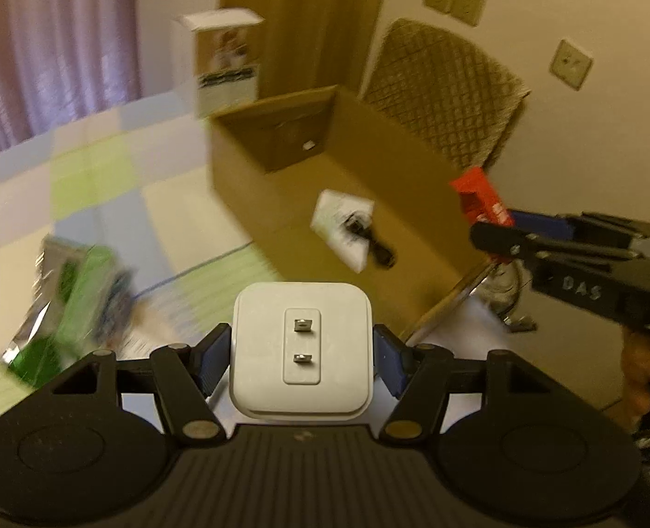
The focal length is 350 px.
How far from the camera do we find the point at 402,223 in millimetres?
490

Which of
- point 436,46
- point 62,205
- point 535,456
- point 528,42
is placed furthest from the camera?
point 436,46

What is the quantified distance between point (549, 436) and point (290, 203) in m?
0.267

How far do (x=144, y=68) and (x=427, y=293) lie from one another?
4.478 ft

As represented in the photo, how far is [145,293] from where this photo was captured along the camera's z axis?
0.350 metres

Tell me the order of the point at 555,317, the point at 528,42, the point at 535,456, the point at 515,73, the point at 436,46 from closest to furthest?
1. the point at 535,456
2. the point at 528,42
3. the point at 515,73
4. the point at 436,46
5. the point at 555,317

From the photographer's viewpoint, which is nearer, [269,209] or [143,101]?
[269,209]

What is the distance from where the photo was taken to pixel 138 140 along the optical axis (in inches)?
19.79

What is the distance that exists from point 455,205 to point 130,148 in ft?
1.653

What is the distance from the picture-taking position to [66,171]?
43.0 centimetres

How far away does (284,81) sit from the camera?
2.629ft

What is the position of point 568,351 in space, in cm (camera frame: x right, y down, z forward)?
(68.0, 24.7, 76.9)

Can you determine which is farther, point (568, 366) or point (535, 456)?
point (568, 366)

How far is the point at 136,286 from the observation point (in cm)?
35.2

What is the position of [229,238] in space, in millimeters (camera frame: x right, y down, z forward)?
(-119, -32, 420)

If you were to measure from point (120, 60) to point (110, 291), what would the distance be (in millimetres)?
1348

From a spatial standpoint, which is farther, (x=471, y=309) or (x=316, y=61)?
(x=316, y=61)

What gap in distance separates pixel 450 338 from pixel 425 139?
0.603 meters

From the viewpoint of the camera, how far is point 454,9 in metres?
0.640

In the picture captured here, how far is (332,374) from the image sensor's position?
125 mm

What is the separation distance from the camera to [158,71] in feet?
3.170

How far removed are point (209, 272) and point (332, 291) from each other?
0.919ft

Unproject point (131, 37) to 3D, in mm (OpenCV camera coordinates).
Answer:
(-770, -915, 1019)
